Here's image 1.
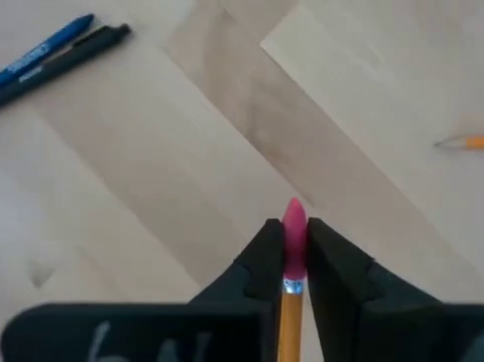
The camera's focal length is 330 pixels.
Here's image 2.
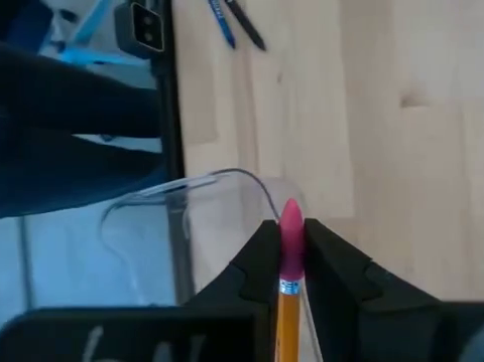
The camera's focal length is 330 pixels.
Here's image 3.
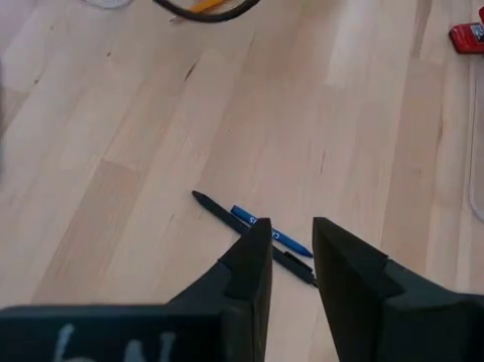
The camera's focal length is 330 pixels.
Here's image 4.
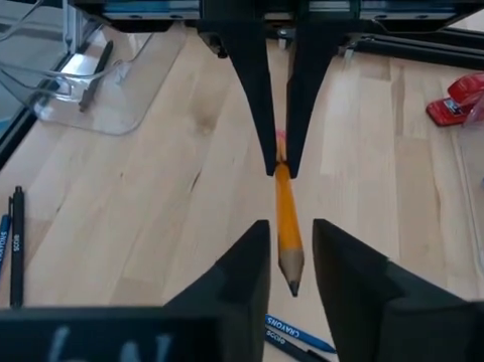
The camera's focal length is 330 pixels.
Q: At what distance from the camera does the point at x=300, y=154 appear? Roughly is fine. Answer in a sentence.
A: The distance from the camera to the point at x=300, y=154 comes out to 16cm.
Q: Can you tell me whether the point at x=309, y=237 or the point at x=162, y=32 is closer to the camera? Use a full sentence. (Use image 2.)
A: Of the point at x=309, y=237 and the point at x=162, y=32, the camera is closer to the point at x=309, y=237.
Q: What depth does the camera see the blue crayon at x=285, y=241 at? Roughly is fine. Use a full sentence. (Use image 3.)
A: The blue crayon at x=285, y=241 has a depth from the camera of 30cm.
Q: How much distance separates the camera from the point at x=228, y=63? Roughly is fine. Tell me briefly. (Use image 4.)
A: The camera is separated from the point at x=228, y=63 by 50cm.
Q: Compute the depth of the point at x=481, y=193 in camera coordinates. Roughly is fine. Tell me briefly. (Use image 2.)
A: The point at x=481, y=193 appears at a camera distance of 25cm.
